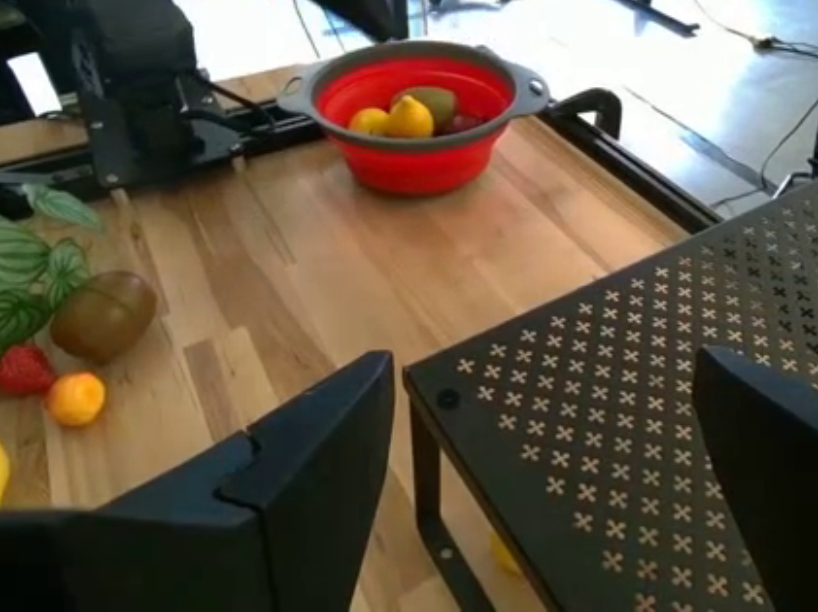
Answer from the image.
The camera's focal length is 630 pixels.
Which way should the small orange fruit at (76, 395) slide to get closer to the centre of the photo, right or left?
right
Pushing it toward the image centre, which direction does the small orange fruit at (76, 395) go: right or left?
right
